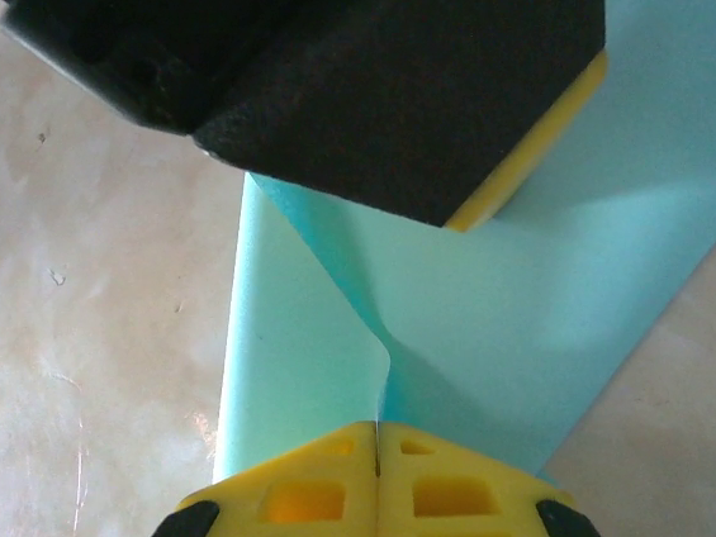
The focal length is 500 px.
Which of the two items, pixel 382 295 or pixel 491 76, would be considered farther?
pixel 382 295

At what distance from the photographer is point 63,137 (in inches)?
6.73

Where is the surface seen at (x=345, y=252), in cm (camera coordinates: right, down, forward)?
(-0.3, -0.4, 12.0)

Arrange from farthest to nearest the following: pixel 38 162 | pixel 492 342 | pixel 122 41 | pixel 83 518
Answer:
pixel 38 162, pixel 83 518, pixel 492 342, pixel 122 41

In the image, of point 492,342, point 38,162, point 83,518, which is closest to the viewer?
point 492,342

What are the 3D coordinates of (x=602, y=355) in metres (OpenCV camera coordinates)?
(0.047, 0.017, 0.094)

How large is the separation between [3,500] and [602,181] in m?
0.172

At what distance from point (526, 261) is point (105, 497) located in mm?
117

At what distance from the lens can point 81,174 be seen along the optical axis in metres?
0.162

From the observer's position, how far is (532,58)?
0.066m

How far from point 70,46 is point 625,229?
97 millimetres

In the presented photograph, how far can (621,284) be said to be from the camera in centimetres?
9.7

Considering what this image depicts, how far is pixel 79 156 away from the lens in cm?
16.5

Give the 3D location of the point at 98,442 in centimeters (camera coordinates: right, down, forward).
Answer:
(-6.8, 4.5, 13.1)

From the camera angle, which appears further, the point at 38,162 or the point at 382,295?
the point at 38,162

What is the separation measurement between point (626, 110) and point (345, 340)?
8.0cm

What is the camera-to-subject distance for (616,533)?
86mm

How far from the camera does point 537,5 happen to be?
0.203 feet

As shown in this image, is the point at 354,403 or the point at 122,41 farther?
the point at 354,403

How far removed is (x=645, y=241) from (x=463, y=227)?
0.046 meters

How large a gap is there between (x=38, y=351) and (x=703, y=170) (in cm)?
17.6

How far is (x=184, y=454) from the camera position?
0.397ft

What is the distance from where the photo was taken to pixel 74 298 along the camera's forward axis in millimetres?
148
